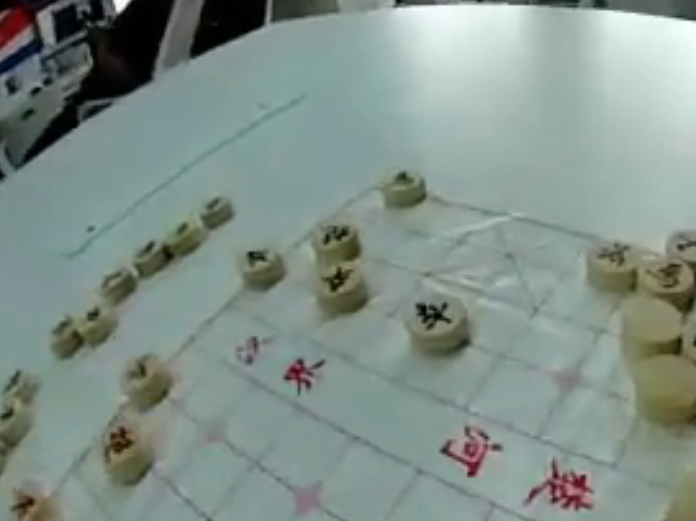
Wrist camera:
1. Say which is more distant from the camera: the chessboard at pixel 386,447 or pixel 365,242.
Pixel 365,242.
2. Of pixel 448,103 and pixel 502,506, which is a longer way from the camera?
Pixel 448,103.
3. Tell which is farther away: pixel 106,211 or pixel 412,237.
Pixel 106,211.
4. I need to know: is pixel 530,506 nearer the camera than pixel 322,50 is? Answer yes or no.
Yes.
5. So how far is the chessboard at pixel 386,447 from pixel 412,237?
0.134 meters.
